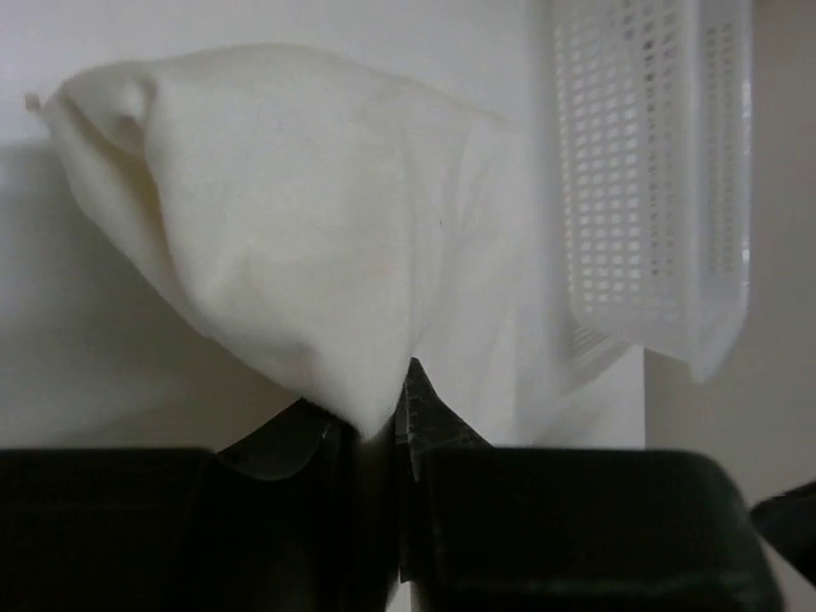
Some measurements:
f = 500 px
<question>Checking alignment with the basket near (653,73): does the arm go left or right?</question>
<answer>right</answer>
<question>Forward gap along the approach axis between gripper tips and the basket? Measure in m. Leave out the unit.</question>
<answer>0.26</answer>
